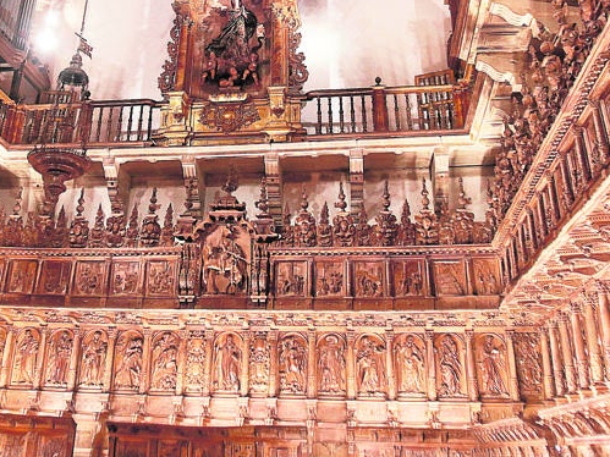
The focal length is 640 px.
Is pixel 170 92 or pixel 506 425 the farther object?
pixel 170 92

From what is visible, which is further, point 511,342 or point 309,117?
point 309,117

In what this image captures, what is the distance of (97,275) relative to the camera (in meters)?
9.86

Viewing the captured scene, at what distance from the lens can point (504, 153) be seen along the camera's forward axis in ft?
26.2

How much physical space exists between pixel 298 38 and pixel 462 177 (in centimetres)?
410

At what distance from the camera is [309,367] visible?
9883mm

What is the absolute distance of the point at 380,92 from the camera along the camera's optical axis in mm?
11580

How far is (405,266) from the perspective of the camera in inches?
377

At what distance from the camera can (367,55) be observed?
13322mm

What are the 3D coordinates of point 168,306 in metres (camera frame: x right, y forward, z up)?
(-2.06, 9.53, -1.12)

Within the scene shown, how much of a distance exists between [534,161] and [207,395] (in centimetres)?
596

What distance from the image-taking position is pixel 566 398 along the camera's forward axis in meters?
8.09

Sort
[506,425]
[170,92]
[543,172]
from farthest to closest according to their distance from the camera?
[170,92]
[506,425]
[543,172]

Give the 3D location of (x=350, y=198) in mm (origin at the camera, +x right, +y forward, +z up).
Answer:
(780, 11565, 584)

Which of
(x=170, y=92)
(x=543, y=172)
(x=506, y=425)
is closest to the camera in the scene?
(x=543, y=172)

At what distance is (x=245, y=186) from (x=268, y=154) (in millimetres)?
1205

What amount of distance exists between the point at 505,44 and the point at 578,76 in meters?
3.22

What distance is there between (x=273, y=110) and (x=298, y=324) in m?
3.87

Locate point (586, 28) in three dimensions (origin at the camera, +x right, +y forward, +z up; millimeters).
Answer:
(2236, 5113, 1619)

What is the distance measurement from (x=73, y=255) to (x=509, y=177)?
6557mm

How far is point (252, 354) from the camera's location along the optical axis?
10.0 m

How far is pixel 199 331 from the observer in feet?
33.1

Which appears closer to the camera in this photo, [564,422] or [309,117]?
[564,422]
